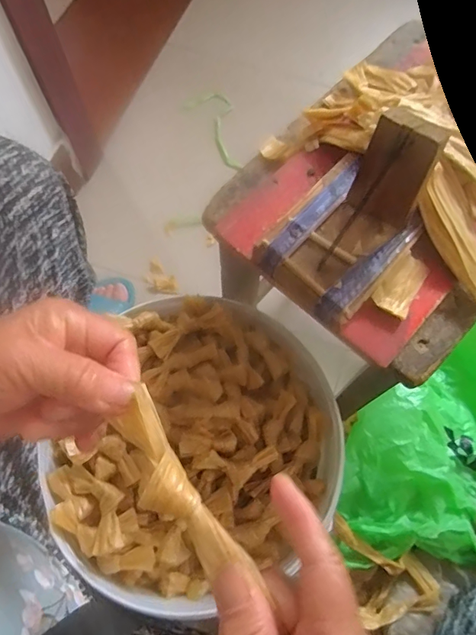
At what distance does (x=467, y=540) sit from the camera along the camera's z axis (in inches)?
24.64

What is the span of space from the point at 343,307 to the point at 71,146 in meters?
0.741

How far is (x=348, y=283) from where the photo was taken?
1.025ft

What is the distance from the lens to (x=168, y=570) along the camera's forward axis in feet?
1.308

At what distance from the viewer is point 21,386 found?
209mm

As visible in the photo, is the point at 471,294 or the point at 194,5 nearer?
the point at 471,294

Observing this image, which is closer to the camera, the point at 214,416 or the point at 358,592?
the point at 214,416

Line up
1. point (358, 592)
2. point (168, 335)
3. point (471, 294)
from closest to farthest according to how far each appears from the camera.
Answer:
point (471, 294) → point (168, 335) → point (358, 592)

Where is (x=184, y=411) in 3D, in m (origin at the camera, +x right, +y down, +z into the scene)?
(-0.051, 0.089, 0.419)

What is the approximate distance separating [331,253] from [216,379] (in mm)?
178

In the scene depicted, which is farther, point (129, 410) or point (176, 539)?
point (176, 539)

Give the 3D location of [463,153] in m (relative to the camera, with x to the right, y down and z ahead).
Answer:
(0.170, -0.123, 0.335)

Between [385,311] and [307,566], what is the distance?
189mm

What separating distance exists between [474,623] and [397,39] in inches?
24.27

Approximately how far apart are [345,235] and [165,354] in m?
0.210

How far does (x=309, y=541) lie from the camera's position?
19.7 cm

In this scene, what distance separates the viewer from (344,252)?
1.060 ft

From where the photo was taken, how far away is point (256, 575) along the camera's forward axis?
203 mm

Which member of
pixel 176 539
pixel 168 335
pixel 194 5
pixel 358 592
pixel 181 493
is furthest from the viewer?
pixel 194 5

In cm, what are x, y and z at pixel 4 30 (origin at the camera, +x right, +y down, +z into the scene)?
(-32.3, -39.7, 61.7)

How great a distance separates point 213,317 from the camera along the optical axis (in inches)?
17.41

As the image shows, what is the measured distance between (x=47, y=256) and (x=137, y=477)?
0.212 meters

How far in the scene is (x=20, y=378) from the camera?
207mm
